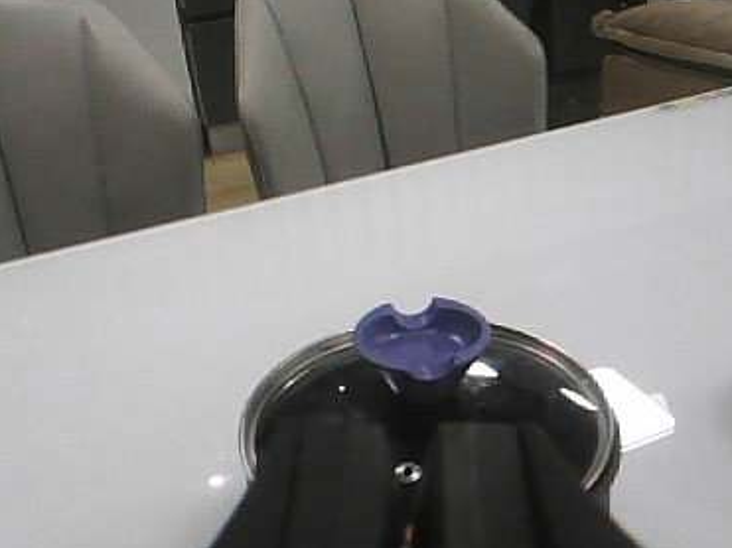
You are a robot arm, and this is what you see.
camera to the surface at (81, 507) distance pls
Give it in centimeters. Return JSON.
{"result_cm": 56.0}
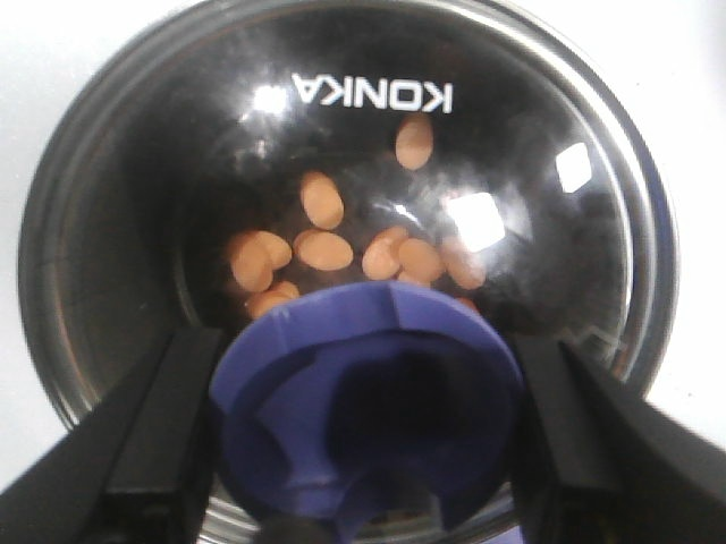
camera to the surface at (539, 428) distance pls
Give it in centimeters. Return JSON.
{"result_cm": 8.6}
